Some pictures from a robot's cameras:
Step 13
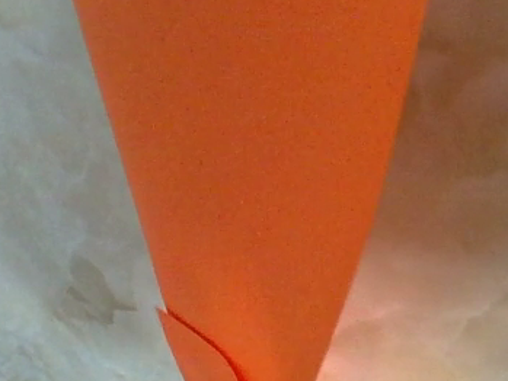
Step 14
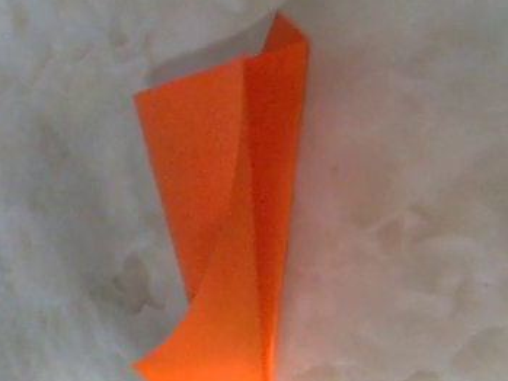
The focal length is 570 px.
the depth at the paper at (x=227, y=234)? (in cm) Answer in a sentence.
The scene depth at the paper at (x=227, y=234) is 18.3cm.

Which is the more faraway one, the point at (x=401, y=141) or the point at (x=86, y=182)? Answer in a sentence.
Ranking the point at (x=401, y=141) and the point at (x=86, y=182) by depth, the farther comes out as the point at (x=86, y=182).

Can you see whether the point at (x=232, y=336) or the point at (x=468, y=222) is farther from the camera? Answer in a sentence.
In this photo, of the point at (x=232, y=336) and the point at (x=468, y=222), the more distant one is the point at (x=232, y=336).

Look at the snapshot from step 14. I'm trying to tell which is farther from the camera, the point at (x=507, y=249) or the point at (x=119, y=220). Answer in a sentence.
Between the point at (x=507, y=249) and the point at (x=119, y=220), the greater distance from the camera belongs to the point at (x=119, y=220).

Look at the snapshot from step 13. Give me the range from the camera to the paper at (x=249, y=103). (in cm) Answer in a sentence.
The camera sees the paper at (x=249, y=103) at a depth of 10.1cm.

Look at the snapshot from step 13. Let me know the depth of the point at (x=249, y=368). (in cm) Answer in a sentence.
The point at (x=249, y=368) is at a depth of 14.0cm.

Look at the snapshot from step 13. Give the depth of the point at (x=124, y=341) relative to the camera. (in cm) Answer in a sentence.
The z-distance from the camera to the point at (x=124, y=341) is 21.7cm.

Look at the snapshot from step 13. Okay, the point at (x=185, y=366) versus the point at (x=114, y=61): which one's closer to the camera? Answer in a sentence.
Comparing the point at (x=185, y=366) with the point at (x=114, y=61), the nearer to the camera is the point at (x=114, y=61).

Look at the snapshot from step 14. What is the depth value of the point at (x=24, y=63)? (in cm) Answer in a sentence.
The estimated depth of the point at (x=24, y=63) from the camera is 30.4cm.

